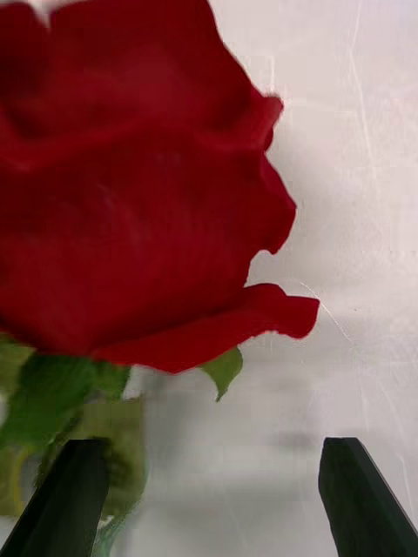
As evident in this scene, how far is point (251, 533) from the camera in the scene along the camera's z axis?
0.391ft

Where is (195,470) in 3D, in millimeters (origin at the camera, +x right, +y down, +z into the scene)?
(-3, 67, 118)

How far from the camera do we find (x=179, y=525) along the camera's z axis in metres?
0.121

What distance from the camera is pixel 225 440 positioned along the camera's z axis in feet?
0.383

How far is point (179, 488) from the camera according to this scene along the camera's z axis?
4.71 inches

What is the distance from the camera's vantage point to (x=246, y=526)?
11.9 cm

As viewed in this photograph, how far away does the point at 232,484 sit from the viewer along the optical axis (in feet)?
0.387

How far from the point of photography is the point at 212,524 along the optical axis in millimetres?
120

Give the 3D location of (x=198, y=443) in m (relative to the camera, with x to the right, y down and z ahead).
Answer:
(-0.002, 0.056, 0.117)

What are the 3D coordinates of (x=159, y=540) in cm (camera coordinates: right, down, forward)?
(-1.6, 9.4, 12.2)

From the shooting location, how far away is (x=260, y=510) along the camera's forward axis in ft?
0.388

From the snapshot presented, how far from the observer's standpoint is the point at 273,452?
0.116 meters
